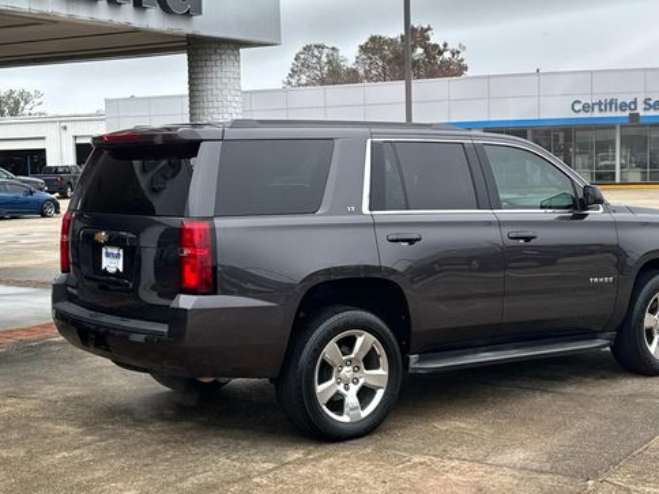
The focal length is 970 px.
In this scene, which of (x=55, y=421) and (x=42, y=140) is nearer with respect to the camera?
(x=55, y=421)

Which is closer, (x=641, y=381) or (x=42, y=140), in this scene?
(x=641, y=381)

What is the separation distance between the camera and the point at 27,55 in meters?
14.7

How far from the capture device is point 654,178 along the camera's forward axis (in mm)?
46964

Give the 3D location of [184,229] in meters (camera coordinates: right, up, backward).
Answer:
(-0.79, 0.10, -5.29)

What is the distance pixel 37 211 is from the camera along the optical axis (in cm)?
3212

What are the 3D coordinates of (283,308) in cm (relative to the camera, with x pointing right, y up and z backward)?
(-26, -34, -544)

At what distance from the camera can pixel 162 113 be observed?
173ft

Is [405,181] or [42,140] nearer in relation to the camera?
[405,181]

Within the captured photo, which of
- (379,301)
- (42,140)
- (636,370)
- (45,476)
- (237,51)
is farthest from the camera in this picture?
(42,140)

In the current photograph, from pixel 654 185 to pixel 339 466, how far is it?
142 ft

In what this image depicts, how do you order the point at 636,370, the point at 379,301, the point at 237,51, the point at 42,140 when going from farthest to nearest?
the point at 42,140
the point at 237,51
the point at 636,370
the point at 379,301

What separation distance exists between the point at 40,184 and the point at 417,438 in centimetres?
3365

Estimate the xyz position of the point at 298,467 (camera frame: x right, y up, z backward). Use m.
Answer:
(-0.16, -1.19, -5.21)

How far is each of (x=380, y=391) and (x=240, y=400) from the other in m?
1.33

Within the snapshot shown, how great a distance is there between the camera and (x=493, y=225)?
6.34 meters

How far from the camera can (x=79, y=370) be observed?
7.72 metres

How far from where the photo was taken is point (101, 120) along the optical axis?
62.5m

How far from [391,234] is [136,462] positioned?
6.50ft

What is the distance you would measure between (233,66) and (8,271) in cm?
530

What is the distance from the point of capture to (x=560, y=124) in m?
45.9

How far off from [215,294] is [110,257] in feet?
2.77

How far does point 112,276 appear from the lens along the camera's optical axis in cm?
575
